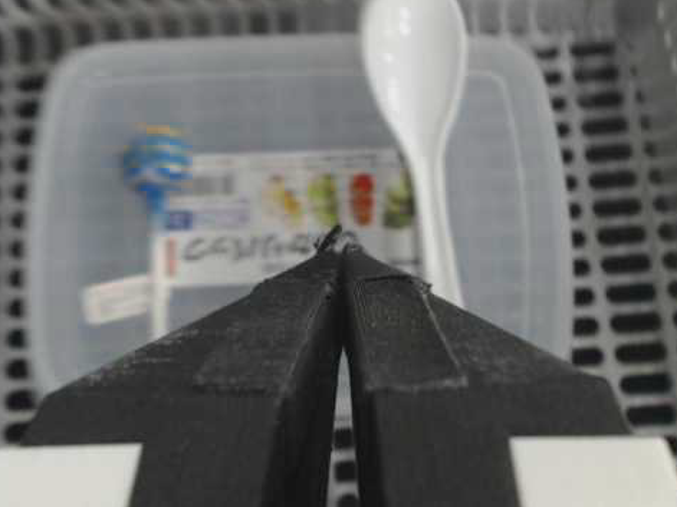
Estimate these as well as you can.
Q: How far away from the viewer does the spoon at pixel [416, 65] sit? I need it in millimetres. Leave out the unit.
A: 356
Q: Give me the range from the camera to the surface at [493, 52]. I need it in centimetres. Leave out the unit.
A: 37.5
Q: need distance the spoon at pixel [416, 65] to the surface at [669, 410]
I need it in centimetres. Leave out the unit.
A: 20.0
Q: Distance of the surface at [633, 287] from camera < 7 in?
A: no
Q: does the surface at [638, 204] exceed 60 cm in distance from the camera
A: no
